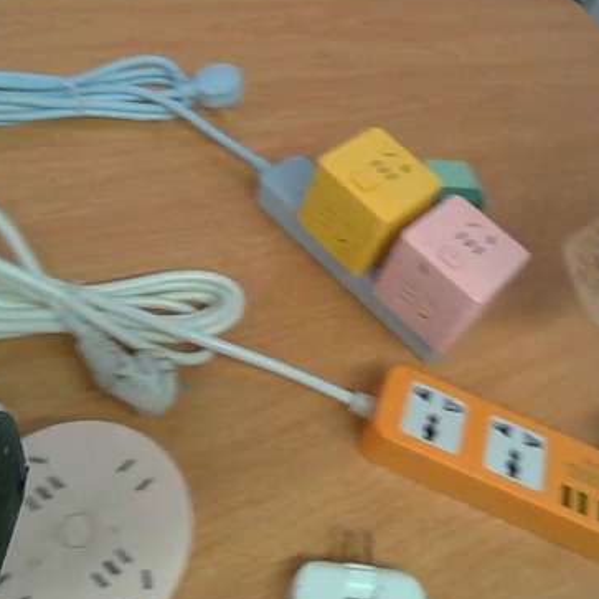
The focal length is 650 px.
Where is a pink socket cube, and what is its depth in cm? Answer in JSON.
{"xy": [449, 263], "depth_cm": 36.0}
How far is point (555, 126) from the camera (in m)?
0.634
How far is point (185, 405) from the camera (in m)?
0.360
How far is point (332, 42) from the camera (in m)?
0.631
